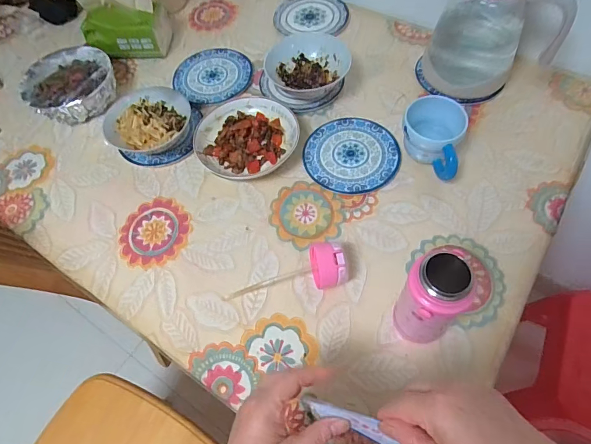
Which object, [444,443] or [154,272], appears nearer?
[444,443]

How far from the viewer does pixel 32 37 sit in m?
0.93

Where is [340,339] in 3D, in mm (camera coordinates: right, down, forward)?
(61, 159, 517)

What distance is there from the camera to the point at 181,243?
2.014 ft

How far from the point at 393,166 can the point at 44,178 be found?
0.64 meters

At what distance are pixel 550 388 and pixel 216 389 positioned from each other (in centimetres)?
72.7

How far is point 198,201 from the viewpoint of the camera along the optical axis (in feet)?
2.12

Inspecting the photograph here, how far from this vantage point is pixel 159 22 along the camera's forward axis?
821 mm

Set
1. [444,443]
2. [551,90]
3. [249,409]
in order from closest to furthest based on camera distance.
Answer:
[444,443], [249,409], [551,90]

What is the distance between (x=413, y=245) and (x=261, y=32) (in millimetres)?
637

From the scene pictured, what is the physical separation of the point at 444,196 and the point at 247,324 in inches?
14.61

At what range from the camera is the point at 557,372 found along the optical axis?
797 mm

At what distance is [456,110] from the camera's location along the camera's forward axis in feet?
2.00

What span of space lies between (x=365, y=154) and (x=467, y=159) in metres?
0.18

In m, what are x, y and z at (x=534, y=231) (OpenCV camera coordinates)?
(0.362, 0.014, 0.573)

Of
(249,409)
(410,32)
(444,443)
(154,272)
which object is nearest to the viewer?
(444,443)

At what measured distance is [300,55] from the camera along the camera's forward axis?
0.75 meters

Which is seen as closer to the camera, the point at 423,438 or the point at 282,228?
the point at 423,438

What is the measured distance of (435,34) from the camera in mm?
692

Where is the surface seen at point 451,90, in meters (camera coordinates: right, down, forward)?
(0.291, -0.247, 0.710)

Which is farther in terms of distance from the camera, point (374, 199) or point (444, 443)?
point (374, 199)

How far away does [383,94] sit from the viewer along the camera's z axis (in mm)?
749

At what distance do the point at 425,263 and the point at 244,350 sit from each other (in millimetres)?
277
